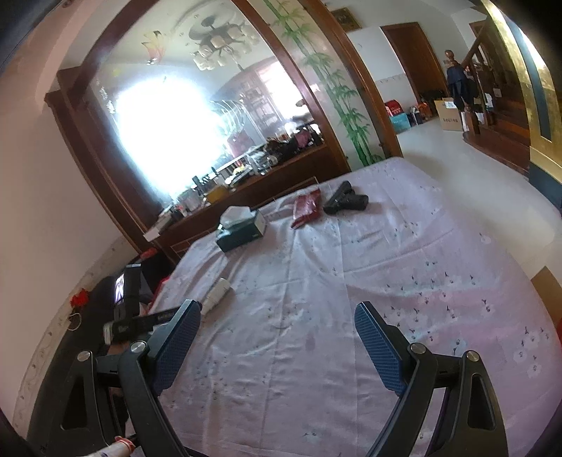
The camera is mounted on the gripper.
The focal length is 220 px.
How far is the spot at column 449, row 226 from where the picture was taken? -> The spot at column 449, row 226 sits about 0.274 metres away.
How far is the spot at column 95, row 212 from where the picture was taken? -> The spot at column 95, row 212 sits about 1.162 metres away.
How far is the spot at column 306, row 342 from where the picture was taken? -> The spot at column 306, row 342 sits about 0.278 metres away.
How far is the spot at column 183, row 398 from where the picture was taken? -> The spot at column 183, row 398 sits about 0.277 metres away.
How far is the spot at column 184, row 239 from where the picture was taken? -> The spot at column 184, row 239 sits about 1.170 metres away.
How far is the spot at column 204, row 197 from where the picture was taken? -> The spot at column 204, row 197 sits about 1.066 metres away.
